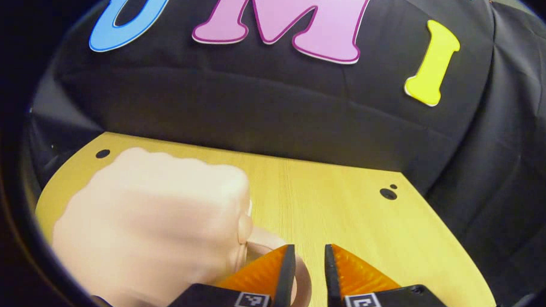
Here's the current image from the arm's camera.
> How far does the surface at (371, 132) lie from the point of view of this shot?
19.7 inches
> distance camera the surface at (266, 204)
16.7 inches
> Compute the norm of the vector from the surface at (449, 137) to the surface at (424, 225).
15.9 inches
